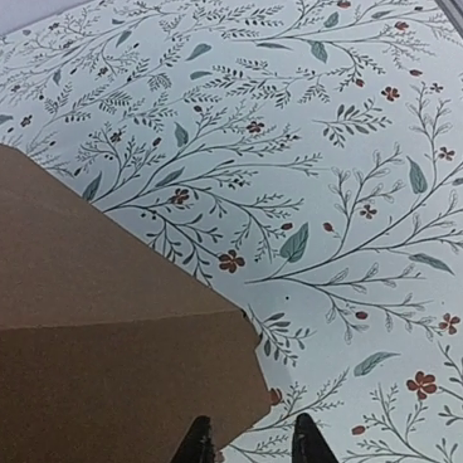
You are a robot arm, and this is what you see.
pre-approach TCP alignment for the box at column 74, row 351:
Left by 0.051 meters, up by 0.001 meters.
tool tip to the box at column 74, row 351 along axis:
0.025 meters.
